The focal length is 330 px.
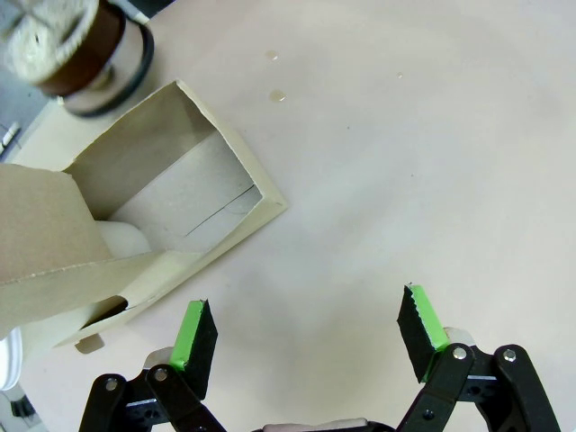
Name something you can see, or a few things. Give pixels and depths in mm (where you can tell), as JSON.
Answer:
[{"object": "brown cardboard carrier", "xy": [171, 184], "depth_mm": 257}, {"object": "glass jug", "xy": [73, 44]}]

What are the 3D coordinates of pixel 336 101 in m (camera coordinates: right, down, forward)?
(0.038, -0.093, 0.242)

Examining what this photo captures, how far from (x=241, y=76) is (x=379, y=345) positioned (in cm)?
24.1

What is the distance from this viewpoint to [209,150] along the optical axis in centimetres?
25.4

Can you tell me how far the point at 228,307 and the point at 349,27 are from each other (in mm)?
253

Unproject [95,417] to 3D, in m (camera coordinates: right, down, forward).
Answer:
(-0.055, 0.056, 0.070)

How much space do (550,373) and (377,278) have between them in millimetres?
198

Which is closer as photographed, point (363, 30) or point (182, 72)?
point (363, 30)

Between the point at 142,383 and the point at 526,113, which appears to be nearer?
the point at 142,383

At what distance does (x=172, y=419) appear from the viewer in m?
0.07

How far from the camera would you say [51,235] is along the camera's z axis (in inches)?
4.46

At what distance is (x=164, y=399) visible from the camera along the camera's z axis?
3.09 inches

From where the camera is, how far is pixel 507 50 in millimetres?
222

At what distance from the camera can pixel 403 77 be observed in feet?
0.77

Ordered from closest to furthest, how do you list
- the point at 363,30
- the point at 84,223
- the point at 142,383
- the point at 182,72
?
the point at 142,383
the point at 84,223
the point at 363,30
the point at 182,72

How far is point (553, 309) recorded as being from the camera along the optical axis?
20.5 centimetres

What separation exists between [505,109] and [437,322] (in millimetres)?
216

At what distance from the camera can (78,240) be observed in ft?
0.44
